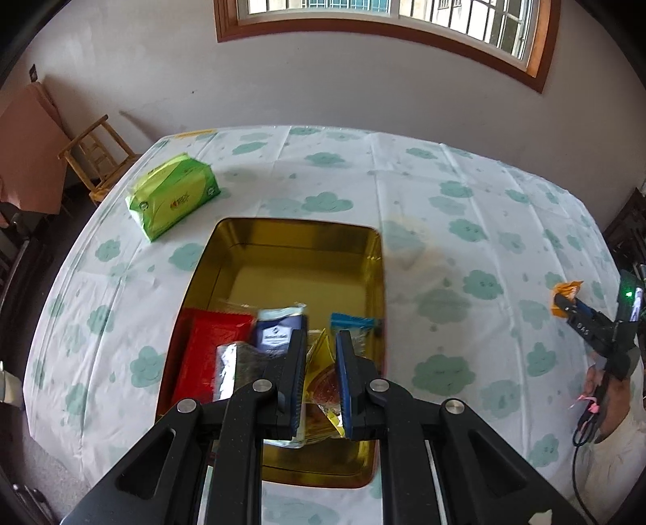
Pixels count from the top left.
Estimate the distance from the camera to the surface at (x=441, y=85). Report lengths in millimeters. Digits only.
763
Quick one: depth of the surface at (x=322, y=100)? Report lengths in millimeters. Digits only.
929
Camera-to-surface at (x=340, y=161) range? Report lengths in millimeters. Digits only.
396
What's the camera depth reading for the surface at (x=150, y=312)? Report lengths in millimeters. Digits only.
241
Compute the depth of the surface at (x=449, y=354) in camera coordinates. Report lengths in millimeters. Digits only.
224
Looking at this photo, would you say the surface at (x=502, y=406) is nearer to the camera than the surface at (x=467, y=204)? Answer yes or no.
yes
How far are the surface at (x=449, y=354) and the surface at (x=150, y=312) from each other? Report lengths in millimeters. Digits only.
336
